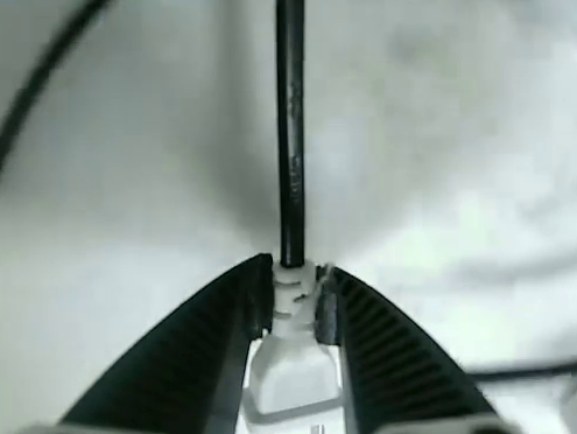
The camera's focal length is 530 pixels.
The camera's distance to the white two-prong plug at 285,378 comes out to 128 mm.
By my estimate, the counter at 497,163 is 125 mm from the camera.
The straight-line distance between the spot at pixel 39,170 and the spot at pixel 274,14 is 62 mm.
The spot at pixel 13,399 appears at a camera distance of 143 mm.
